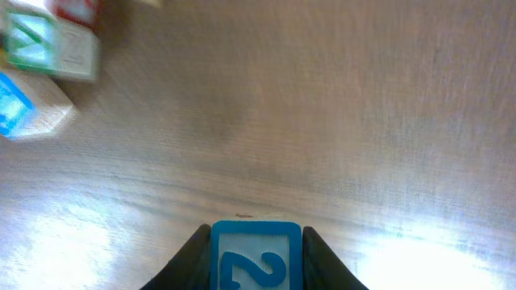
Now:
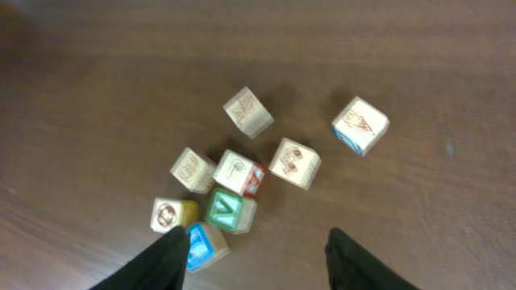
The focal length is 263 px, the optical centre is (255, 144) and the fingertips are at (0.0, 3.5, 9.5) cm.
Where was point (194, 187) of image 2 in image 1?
out of view
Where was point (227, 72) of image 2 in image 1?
out of view
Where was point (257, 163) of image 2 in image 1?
out of view
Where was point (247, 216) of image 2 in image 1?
[85, 55]
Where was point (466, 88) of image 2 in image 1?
out of view
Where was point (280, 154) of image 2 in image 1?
out of view
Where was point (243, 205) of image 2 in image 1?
[61, 32]
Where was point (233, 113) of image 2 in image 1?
out of view
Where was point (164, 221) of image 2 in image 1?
out of view
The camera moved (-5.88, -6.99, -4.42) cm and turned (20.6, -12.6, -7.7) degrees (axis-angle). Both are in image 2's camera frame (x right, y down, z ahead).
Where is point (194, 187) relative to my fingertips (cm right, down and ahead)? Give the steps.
Match in image 1: out of view, so can't triangulate
Depth by eye ≈ 24.7 cm
Right of the camera = (x - centre x) × depth / focal length = (194 - 255) × 24.7 / 263 = -5.7 cm
Down from the camera = (y - centre y) × depth / focal length = (187 - 144) × 24.7 / 263 = 4.0 cm
From the fingertips = (right, down, depth) - fingertips = (-5.7, 4.0, 24.7) - (0.0, 3.5, 9.5) = (-5.7, 0.5, 15.2) cm
Would the fingertips close on that exact spot? no
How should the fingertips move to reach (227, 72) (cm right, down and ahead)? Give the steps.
Match in image 1: out of view, so can't triangulate
Depth by eye ≈ 30.1 cm
Right of the camera = (x - centre x) × depth / focal length = (227 - 255) × 30.1 / 263 = -3.2 cm
Down from the camera = (y - centre y) × depth / focal length = (72 - 144) × 30.1 / 263 = -8.2 cm
From the fingertips = (right, down, depth) - fingertips = (-3.2, -8.2, 30.1) - (0.0, 3.5, 9.5) = (-3.2, -11.7, 20.6) cm
Would the fingertips close on that exact spot? no
